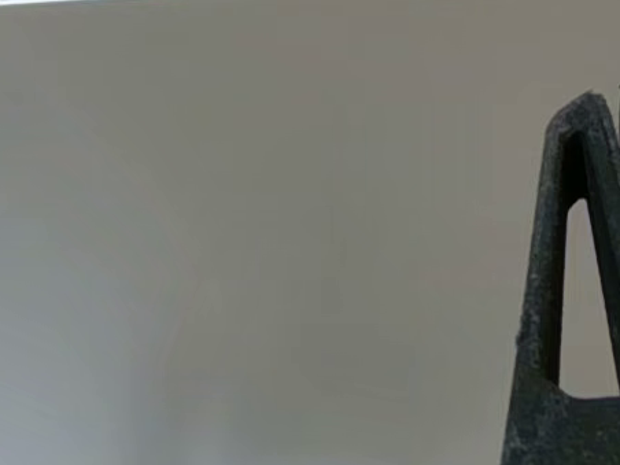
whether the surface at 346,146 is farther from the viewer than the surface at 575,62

Yes

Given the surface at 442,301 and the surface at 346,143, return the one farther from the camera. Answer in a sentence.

Of the surface at 442,301 and the surface at 346,143, the more remote from the camera is the surface at 442,301.

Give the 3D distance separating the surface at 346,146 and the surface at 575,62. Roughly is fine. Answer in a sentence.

The estimated distance from the surface at 575,62 to the surface at 346,146 is 10 centimetres.

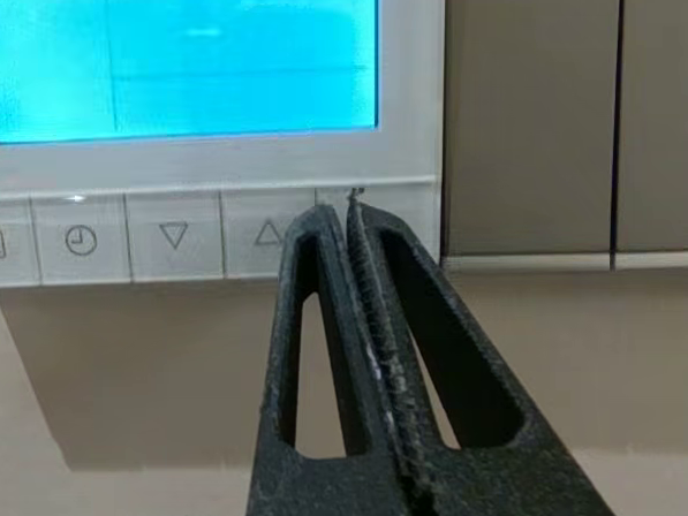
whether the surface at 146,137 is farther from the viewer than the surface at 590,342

No

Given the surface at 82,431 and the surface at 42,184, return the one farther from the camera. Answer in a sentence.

Of the surface at 82,431 and the surface at 42,184, the more remote from the camera is the surface at 82,431.

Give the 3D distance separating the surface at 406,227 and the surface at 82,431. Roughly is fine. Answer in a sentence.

The estimated distance from the surface at 82,431 to the surface at 406,227 is 8 centimetres.

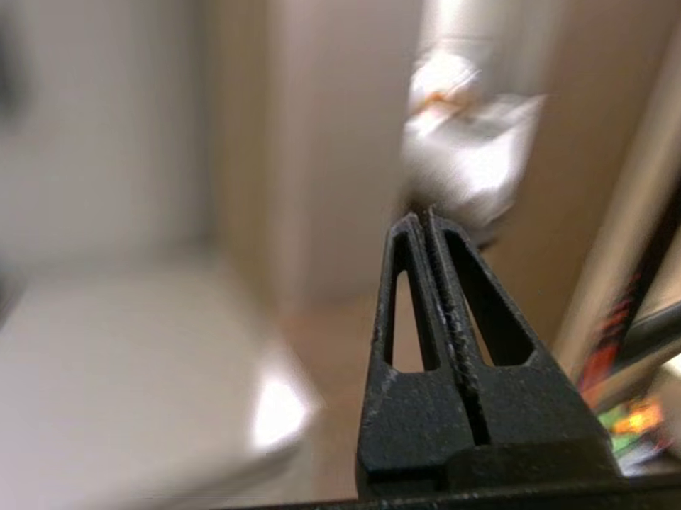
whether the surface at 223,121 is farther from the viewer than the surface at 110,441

Yes

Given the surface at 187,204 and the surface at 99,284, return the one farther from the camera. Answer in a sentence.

Of the surface at 187,204 and the surface at 99,284, the more remote from the camera is the surface at 187,204.

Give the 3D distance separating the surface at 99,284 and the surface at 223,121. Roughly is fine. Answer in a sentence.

The estimated distance from the surface at 223,121 to the surface at 99,284 is 21 centimetres.

